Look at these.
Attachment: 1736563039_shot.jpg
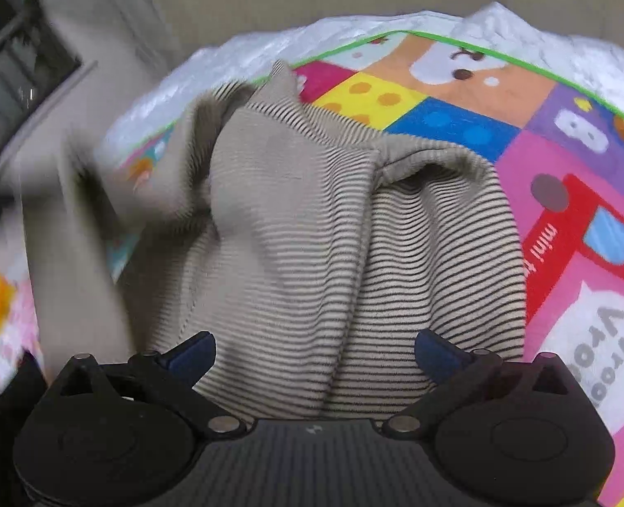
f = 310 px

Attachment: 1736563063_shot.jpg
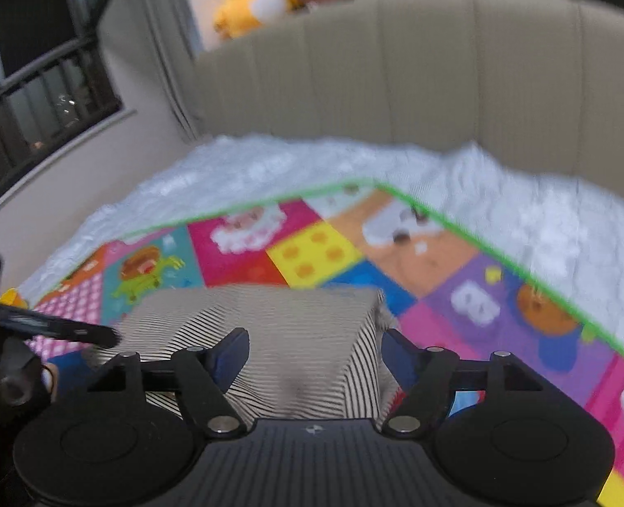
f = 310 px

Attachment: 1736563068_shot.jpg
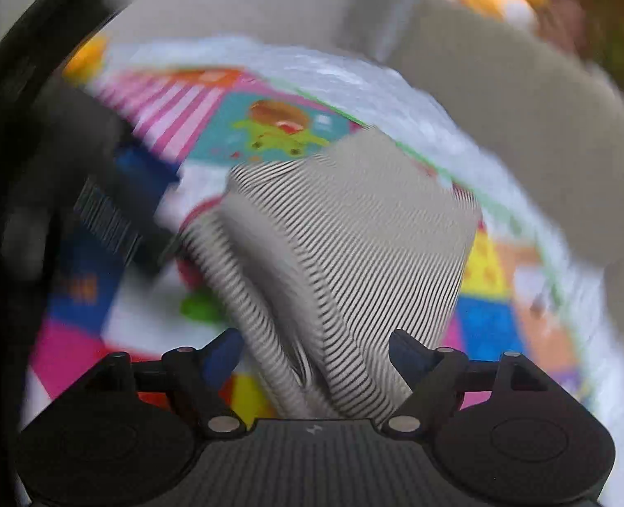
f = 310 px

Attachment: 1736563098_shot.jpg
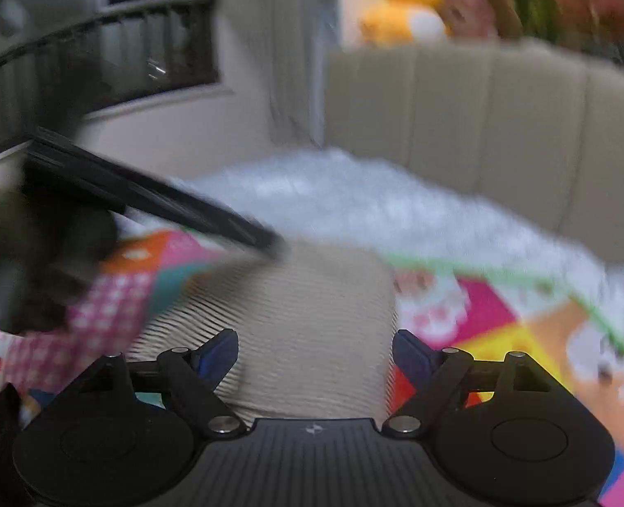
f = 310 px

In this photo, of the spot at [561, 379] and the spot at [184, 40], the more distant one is the spot at [184, 40].
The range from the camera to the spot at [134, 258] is 37.7 cm.
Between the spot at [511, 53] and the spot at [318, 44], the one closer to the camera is the spot at [511, 53].
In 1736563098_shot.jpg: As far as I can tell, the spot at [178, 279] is 33.6 cm from the camera.
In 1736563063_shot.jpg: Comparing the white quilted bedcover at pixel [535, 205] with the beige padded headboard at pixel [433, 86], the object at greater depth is the beige padded headboard.
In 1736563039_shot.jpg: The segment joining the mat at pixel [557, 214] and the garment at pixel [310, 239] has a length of 14.9 cm.
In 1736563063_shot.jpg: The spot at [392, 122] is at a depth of 55.0 cm.
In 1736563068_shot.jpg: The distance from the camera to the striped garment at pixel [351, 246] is 21.4 cm.
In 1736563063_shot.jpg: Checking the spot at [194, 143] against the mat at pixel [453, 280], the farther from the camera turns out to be the spot at [194, 143].
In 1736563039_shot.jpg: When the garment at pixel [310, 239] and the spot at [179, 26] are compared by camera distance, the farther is the spot at [179, 26].
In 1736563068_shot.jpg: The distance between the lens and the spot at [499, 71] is 51.2 cm.
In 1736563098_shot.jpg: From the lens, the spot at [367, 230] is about 43.4 cm away.
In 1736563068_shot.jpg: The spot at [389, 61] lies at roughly 81.7 cm from the camera.
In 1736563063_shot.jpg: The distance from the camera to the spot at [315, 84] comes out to 61.1 cm.
